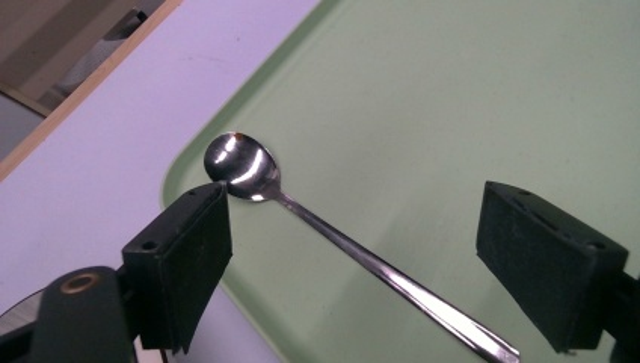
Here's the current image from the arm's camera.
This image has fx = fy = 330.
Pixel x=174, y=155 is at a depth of 243 millimetres.
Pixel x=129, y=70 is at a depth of 331 millimetres.
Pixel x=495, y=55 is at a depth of 178 millimetres.
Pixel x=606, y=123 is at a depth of 142 millimetres.
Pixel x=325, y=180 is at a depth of 182 millimetres.
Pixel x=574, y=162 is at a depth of 140 millimetres.
